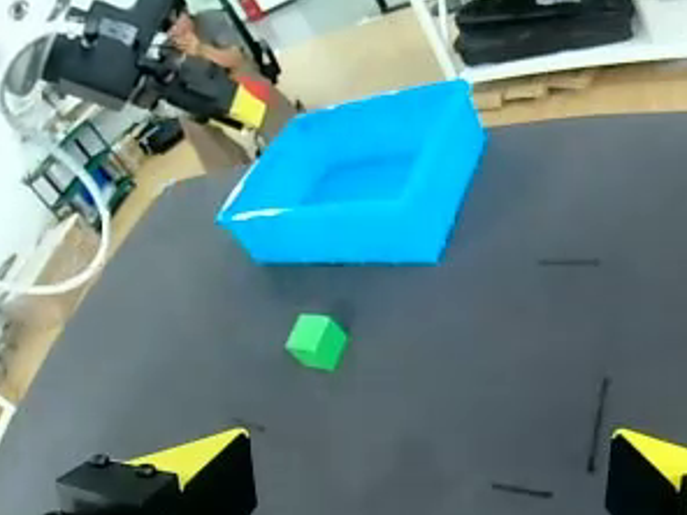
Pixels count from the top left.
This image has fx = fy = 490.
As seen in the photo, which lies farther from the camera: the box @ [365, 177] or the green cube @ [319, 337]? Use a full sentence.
Out of the box @ [365, 177] and the green cube @ [319, 337], the one further from the camera is the box.
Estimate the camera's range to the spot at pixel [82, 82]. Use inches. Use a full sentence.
In camera coordinates, the spot at pixel [82, 82] has a depth of 12.7 in.
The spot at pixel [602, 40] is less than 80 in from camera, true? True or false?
true
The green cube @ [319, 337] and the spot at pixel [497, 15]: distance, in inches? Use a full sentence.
From the green cube @ [319, 337] to the spot at pixel [497, 15] it is 68.8 in.
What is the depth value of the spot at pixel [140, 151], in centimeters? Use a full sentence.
The spot at pixel [140, 151] has a depth from the camera of 432.6 cm.
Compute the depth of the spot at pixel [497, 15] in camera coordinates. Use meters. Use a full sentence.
Along the camera's viewing axis, the spot at pixel [497, 15] is 1.670 m out.
